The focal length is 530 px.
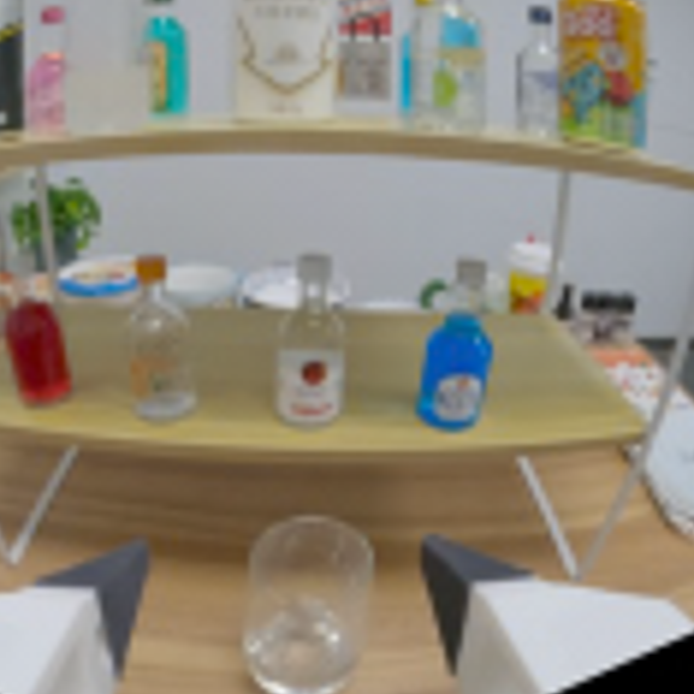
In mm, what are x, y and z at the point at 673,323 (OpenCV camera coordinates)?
(1817, -83, 2440)

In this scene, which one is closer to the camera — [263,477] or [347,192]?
[263,477]

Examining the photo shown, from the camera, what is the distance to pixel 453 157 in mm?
219

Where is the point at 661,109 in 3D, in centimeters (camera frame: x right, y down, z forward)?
(155.0, -105.8, 192.7)

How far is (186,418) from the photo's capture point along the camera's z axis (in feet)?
0.992

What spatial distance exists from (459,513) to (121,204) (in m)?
1.968

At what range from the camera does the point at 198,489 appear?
1.520 feet

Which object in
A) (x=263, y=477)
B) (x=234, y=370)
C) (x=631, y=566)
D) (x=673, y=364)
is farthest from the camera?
(x=263, y=477)

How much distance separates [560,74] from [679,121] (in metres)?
2.473

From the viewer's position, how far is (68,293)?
0.619 meters

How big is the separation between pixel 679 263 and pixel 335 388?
2700 millimetres

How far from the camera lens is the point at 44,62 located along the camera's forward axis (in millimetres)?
285

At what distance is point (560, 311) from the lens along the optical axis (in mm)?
769

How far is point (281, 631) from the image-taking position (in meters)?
0.229

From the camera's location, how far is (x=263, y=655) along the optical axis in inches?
9.76

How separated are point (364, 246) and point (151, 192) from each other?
916mm

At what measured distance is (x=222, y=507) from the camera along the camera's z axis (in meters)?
0.446

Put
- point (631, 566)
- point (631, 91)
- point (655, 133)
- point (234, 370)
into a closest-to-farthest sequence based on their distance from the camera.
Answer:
point (631, 91) < point (234, 370) < point (631, 566) < point (655, 133)

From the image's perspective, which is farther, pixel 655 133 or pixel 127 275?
pixel 655 133

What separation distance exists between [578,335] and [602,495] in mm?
360

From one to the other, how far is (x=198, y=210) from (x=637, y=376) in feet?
5.826

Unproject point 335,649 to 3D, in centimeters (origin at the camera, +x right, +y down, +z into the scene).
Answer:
(-0.1, 15.9, 23.8)

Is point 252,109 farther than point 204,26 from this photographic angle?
No
